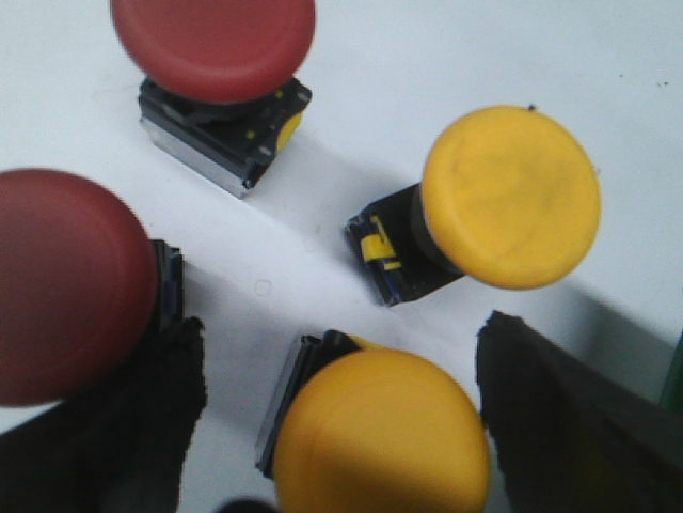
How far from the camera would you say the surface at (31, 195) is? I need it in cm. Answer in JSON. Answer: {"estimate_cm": 8.6}
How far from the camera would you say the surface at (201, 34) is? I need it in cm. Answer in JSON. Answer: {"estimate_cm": 9.8}
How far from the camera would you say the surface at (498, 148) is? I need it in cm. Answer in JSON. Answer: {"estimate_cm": 10.5}
